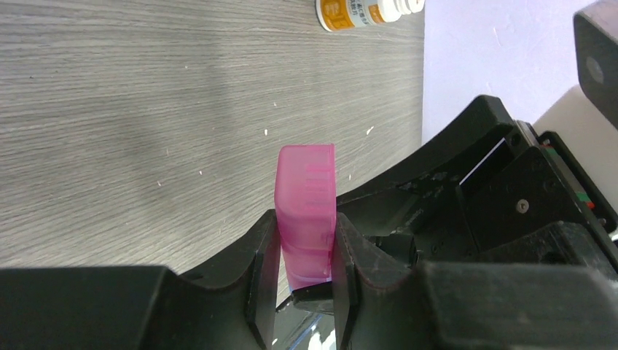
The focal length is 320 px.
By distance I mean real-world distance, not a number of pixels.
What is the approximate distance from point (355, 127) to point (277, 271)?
35.7cm

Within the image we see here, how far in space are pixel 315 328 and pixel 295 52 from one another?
1.122ft

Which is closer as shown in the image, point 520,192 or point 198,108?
point 520,192

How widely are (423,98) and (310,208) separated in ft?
2.21

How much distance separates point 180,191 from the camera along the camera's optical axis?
0.23 metres

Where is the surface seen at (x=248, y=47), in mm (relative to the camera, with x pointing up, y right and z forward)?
(112, -53, 272)

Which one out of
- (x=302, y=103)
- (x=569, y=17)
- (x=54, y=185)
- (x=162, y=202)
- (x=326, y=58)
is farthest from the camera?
(x=569, y=17)

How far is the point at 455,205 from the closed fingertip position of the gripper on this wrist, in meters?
0.08

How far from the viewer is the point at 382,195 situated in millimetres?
168

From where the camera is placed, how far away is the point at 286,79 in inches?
12.56

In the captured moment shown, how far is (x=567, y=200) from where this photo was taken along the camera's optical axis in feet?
0.37

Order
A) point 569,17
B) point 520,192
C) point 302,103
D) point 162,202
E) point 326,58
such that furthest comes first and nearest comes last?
point 569,17, point 326,58, point 302,103, point 162,202, point 520,192

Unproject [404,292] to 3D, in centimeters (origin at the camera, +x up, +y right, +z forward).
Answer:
(-1.6, 1.3, 4.2)

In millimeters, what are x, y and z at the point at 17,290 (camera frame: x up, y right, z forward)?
(-12, -30, 32)

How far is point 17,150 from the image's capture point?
6.13 inches

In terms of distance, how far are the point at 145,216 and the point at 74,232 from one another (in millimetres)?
41

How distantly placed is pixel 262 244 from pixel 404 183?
91 millimetres

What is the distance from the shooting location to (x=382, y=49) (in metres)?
0.50

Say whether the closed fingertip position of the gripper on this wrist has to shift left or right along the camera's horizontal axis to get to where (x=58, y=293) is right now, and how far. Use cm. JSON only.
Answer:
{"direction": "left", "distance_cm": 2.3}

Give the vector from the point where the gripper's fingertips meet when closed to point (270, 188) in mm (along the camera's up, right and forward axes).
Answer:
(6, -36, 166)

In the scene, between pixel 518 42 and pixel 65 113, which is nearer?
pixel 65 113

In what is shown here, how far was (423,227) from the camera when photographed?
0.19 m

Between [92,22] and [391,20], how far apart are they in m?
0.26

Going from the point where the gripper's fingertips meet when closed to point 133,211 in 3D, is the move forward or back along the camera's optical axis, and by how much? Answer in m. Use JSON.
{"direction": "forward", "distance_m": 0.057}

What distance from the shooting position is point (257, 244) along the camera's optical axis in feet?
0.32

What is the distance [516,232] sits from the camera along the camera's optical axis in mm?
131

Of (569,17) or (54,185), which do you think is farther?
(569,17)
